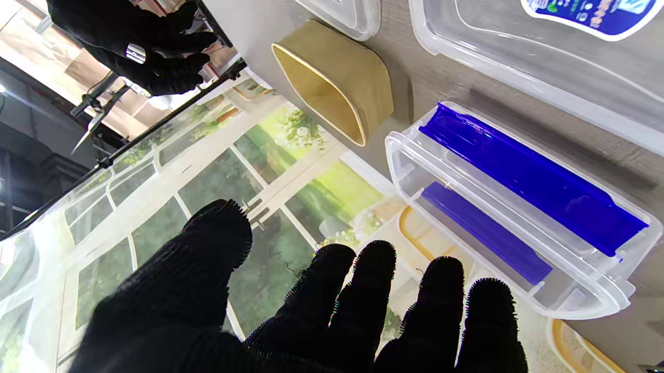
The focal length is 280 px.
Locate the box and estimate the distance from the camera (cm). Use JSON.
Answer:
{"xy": [519, 207], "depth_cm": 18.3}

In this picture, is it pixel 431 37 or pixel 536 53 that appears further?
pixel 431 37

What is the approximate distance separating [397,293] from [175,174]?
721 mm

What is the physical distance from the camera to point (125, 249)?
76.9 centimetres

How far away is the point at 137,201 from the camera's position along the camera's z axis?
2.823 ft

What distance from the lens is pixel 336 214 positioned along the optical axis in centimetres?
60.3

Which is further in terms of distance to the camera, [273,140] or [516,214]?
[273,140]

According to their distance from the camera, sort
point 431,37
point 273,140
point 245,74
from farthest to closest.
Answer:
point 245,74, point 273,140, point 431,37

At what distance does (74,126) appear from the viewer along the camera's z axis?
399.3 cm

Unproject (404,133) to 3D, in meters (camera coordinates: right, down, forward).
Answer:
(0.069, -0.056, 0.244)

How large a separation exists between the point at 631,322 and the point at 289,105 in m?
0.790

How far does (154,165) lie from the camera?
0.930 metres

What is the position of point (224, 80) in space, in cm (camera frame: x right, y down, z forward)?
(-37.3, -43.8, 105.5)

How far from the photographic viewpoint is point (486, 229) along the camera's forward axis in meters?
0.296

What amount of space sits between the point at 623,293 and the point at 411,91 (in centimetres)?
23.5

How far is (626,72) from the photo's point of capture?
0.131 metres

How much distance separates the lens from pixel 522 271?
27.6cm

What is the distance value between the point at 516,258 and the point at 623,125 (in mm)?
170
